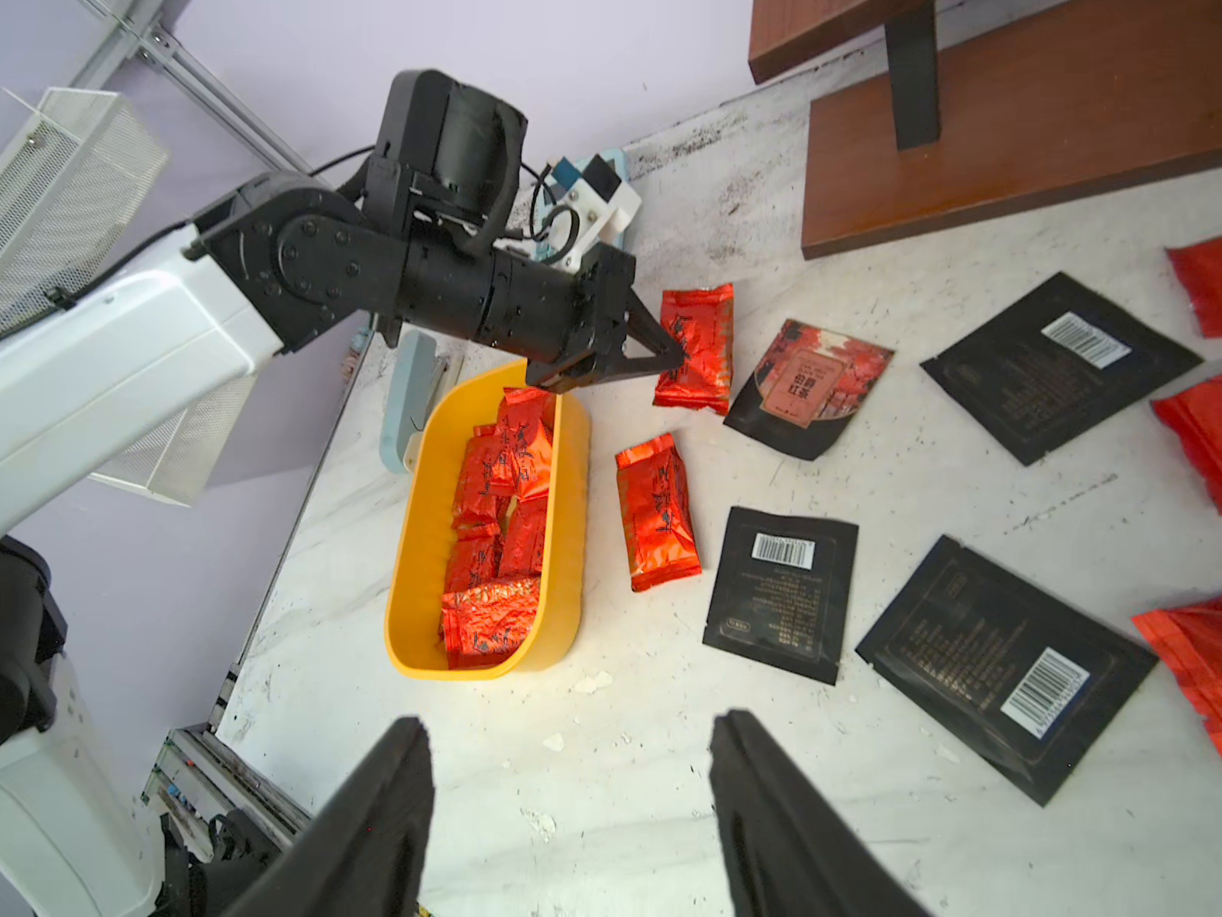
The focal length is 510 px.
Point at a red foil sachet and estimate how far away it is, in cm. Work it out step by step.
Pixel: (695, 350)
Edges: (691, 409), (701, 290)
Apparent size = √((701 - 691)² + (409 - 290)²) = 119 px
Physical size ≈ 8.9 cm
Distance = focal length × physical size / apparent size = 510 × 8.9 / 119 = 38.1 cm
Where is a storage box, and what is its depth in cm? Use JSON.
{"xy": [420, 540], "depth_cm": 45.8}
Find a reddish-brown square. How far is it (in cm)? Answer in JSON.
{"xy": [808, 387], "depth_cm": 35.6}
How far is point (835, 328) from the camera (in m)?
0.369
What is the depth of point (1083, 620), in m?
0.239
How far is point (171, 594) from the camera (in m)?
0.664
